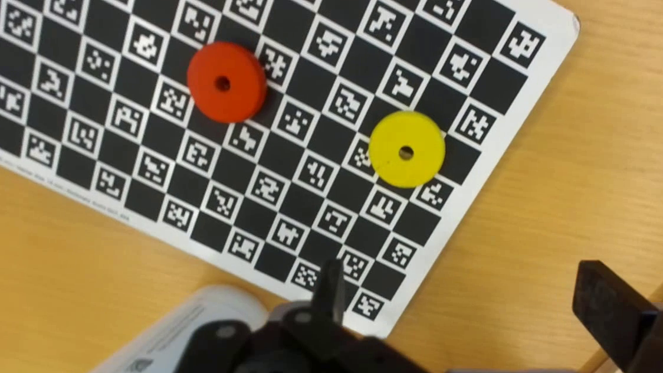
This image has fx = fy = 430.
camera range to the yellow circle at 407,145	20.7 centimeters.
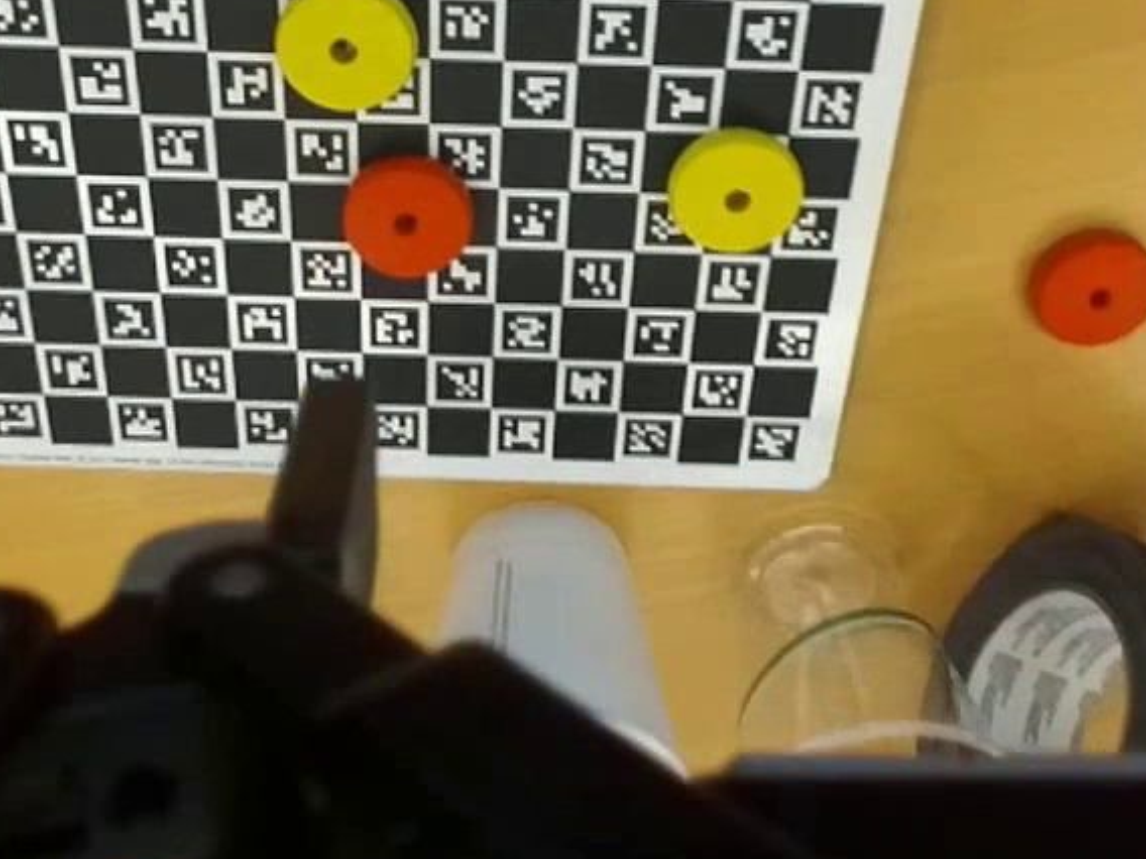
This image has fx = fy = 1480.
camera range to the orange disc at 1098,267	43.8 centimeters.
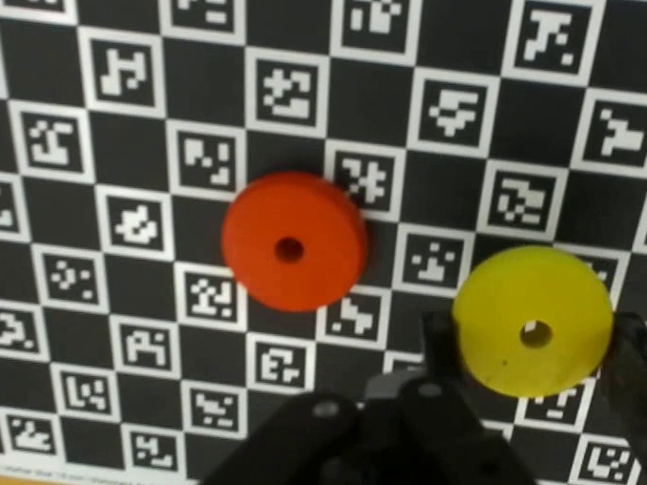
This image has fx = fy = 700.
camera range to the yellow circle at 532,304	15.6 centimeters.
